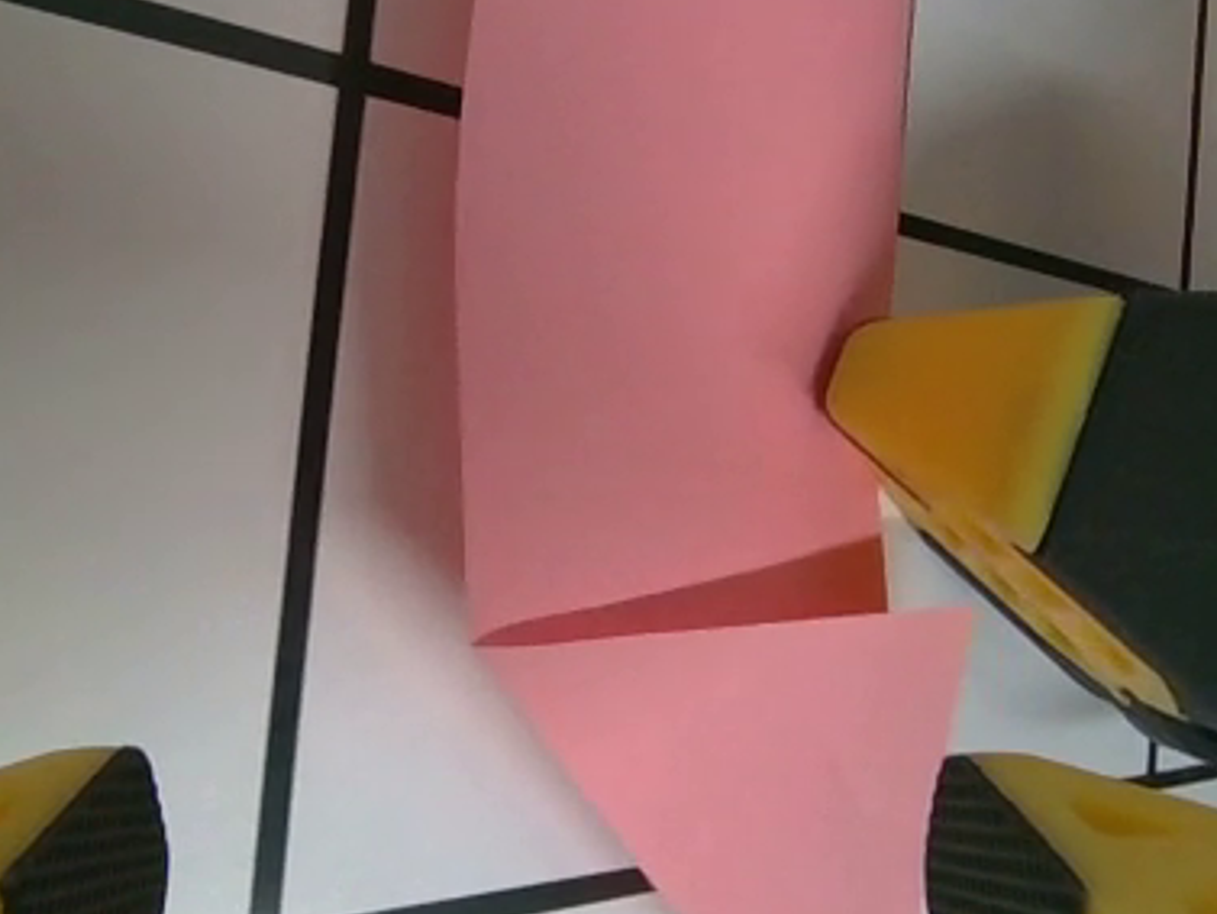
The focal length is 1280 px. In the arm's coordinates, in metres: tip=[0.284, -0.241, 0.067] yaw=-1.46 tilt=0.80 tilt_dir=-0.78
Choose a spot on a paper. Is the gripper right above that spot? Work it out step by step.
Paper: pixel (685, 43)
Going straight down, the gripper lands at: (208, 661)
Offset right in the image ≈ 0.067 m
Offset up in the image ≈ 0.076 m
Image right, in the arm's axes = (cos(yaw), sin(yaw)) = (cos(-1.46), sin(-1.46)) = (0.111, -0.994)
Image up, in the arm's axes = (-sin(yaw), cos(yaw)) = (0.994, 0.111)
Move = offset right · image right + offset up · image up = 0.067 · (0.111, -0.994) + 0.076 · (0.994, 0.111) = (0.083, -0.058) m
New position = tip + move = (0.284, -0.241) + (0.083, -0.058) = (0.367, -0.299) m
Distance to move = √(0.083² + (-0.058)²) = 0.101 m
Lined up (within 0.02 m)? 0.101 ≥ 0.02, so no
